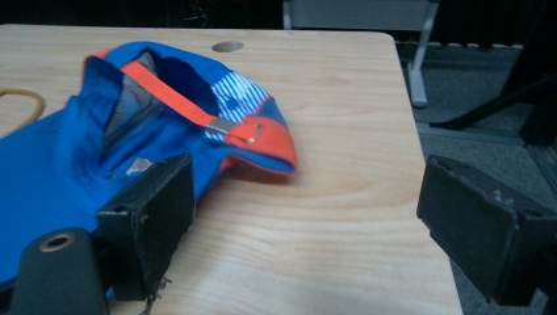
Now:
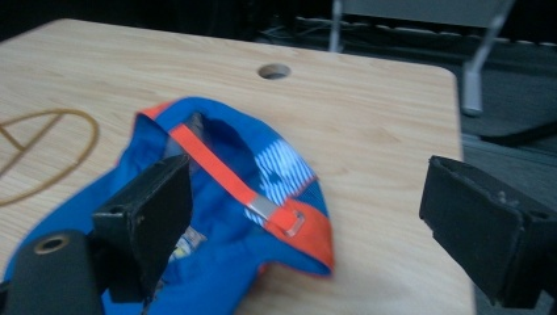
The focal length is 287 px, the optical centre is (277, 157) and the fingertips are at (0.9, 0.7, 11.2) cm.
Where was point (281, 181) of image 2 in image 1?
[238, 104]
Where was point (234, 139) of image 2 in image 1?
[189, 75]
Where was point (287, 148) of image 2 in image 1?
[242, 77]
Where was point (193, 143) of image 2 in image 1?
[147, 77]
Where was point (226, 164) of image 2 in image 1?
[182, 94]
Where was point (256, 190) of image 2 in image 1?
[214, 114]
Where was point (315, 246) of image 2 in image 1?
[277, 147]
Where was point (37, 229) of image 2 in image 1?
out of view
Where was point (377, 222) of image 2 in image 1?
[336, 139]
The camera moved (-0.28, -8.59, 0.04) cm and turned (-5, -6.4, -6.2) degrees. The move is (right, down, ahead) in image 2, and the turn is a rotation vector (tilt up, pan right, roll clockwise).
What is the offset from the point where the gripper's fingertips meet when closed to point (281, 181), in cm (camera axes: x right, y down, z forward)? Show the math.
Same point in image 1: (238, 104)
Lens distortion: small
Corrected for the turn = (238, 104) rotated by (5, 6.4, 6.2) degrees = (277, 76)
Shift in y = 76 - 181 = -105 px
Pixels from centre = 76 - 157 = -81 px
Depth = (focal length * move down - pixels from centre * move ahead) / shift = (287 * (-8.59) - (-81) * 0.04) / (-105) = (-2465.33 - (-3.24)) / (-105) = -2462.09 / (-105) = 23.4 cm
Right of the camera = (x - centre x) * depth / focal length = (281 - 277) * 23.4 / 287 = 0.3 cm
Down from the camera = (y - centre y) * depth / focal length = (181 - 157) * 23.4 / 287 = 2.0 cm
Offset = (right, down, depth) - fingertips = (0.3, 2.0, 23.4) - (0.9, 0.7, 11.2) = (-0.6, 1.3, 12.2) cm
Would the fingertips close on that exact spot? no
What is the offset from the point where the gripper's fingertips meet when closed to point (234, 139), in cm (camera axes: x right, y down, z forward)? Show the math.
Same point in image 1: (189, 75)
Lens distortion: small
Corrected for the turn = (189, 75) rotated by (5, 6.4, 6.2) degrees = (232, 42)
Shift in y = 42 - 139 = -97 px
Pixels from centre = 42 - 157 = -115 px
Depth = (focal length * move down - pixels from centre * move ahead) / shift = (287 * (-8.59) - (-115) * 0.04) / (-97) = (-2465.33 - (-4.6)) / (-97) = -2460.73 / (-97) = 25.4 cm
Right of the camera = (x - centre x) * depth / focal length = (234 - 277) * 25.4 / 287 = -3.8 cm
Down from the camera = (y - centre y) * depth / focal length = (139 - 157) * 25.4 / 287 = -1.6 cm
Offset = (right, down, depth) - fingertips = (-3.8, -1.6, 25.4) - (0.9, 0.7, 11.2) = (-4.7, -2.3, 14.2) cm
Would the fingertips close on that exact spot? no
